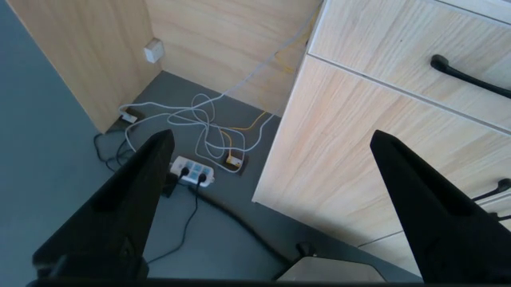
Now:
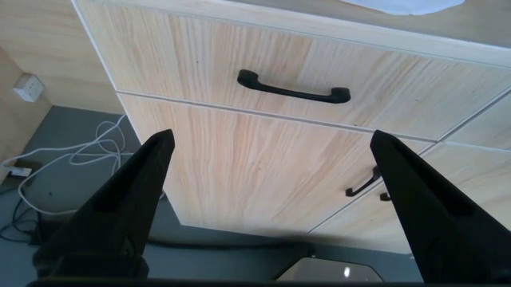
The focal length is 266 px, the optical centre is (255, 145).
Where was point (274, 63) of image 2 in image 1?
[472, 53]
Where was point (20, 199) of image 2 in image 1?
[124, 140]
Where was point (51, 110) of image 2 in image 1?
[160, 74]
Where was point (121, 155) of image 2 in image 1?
[210, 125]
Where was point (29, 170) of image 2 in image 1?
[135, 118]
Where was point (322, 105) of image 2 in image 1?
[493, 102]
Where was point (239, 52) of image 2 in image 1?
[447, 37]
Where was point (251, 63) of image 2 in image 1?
[450, 50]
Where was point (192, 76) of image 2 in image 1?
[386, 52]
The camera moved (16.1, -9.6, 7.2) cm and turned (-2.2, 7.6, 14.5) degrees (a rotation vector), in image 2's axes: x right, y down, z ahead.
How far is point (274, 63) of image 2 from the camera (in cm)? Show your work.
In image 1: (472, 53)
Lens distortion: small
Corrected for the turn = (472, 53) rotated by (2.2, -7.6, -14.5) degrees = (394, 6)
Shift in x = 394 - 274 = 120 px
Pixels from centre = 394 - 255 = 139 px
Depth = (focal length * move right - pixels from centre * move ahead) / shift = (266 * 16.1 - 139 * 7.2) / 120 = (4282.6 - 1000.8) / 120 = 3281.8 / 120 = 27.3 cm
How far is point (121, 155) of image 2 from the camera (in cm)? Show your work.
In image 1: (210, 125)
Lens distortion: small
Corrected for the turn = (210, 125) rotated by (2.2, -7.6, -14.5) degrees = (168, 131)
Shift in x = 168 - 121 = 47 px
Pixels from centre = 168 - 255 = -87 px
Depth = (focal length * move right - pixels from centre * move ahead) / shift = (266 * 16.1 - (-87) * 7.2) / 47 = (4282.6 - (-626.4)) / 47 = 4909 / 47 = 104.4 cm
